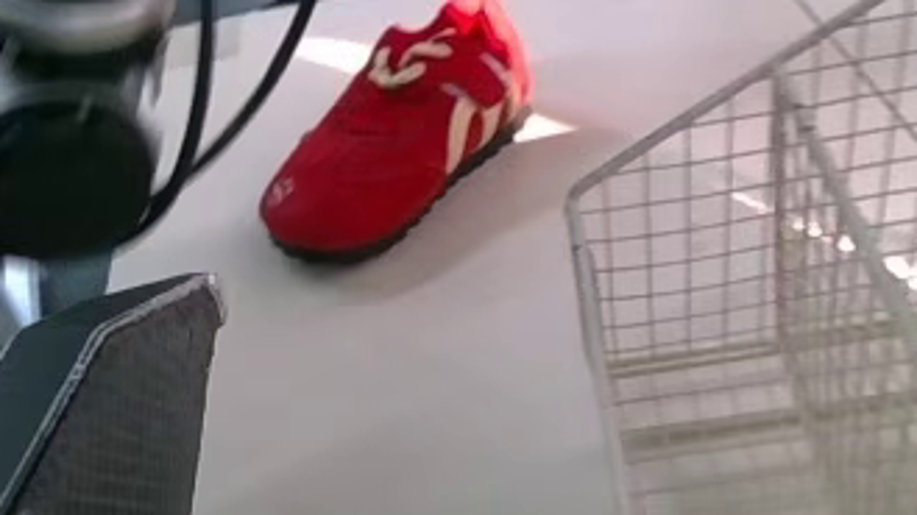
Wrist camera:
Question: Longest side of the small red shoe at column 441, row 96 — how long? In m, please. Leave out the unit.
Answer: 0.154

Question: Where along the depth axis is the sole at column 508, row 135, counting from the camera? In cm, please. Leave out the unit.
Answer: 54.2

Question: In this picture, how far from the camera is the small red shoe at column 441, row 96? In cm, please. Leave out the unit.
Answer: 50.4

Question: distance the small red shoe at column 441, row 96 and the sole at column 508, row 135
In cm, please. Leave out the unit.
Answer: 5.1

